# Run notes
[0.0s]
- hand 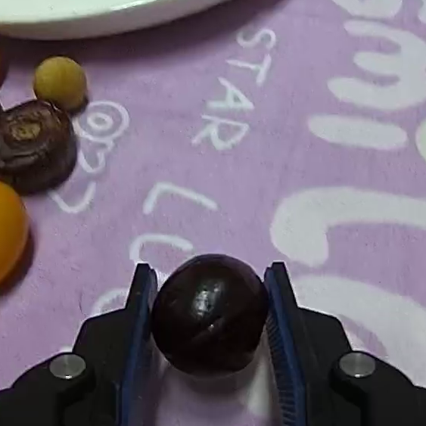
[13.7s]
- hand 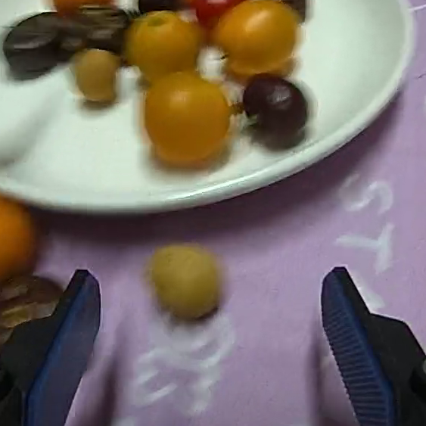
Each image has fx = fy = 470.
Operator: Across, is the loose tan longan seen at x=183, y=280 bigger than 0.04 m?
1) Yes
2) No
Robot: 2
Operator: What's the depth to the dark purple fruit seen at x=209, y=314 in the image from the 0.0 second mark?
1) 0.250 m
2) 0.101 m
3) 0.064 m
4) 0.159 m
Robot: 2
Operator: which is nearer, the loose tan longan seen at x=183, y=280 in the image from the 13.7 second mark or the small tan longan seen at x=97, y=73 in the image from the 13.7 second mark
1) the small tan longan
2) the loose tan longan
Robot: 2
